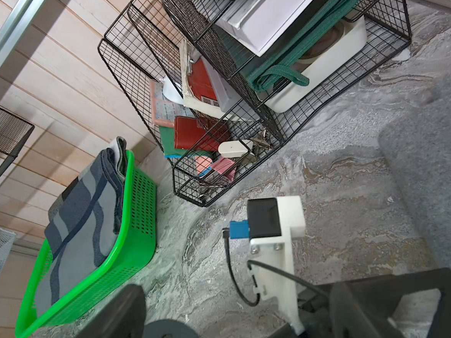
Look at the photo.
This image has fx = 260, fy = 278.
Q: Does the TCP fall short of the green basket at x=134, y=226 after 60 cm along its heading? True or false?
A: false
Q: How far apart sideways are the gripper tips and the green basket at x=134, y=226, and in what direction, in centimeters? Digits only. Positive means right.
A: -20.5
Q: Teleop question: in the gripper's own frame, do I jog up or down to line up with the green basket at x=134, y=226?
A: down
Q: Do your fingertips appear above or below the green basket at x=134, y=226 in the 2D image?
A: below
